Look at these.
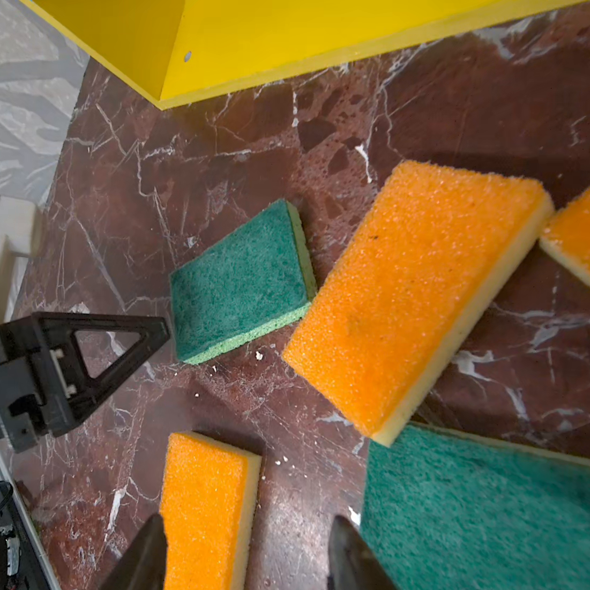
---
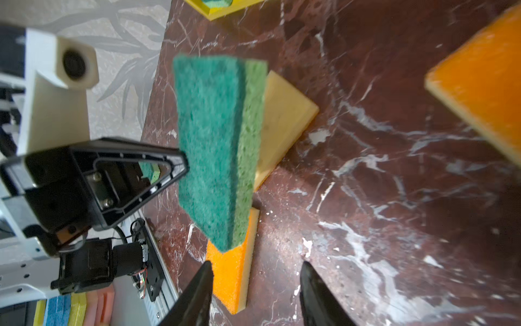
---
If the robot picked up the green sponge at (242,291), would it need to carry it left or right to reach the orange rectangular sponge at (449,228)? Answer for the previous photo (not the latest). right
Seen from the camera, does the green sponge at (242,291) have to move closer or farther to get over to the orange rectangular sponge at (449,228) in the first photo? closer
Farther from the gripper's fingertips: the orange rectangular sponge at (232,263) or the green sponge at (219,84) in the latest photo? orange rectangular sponge
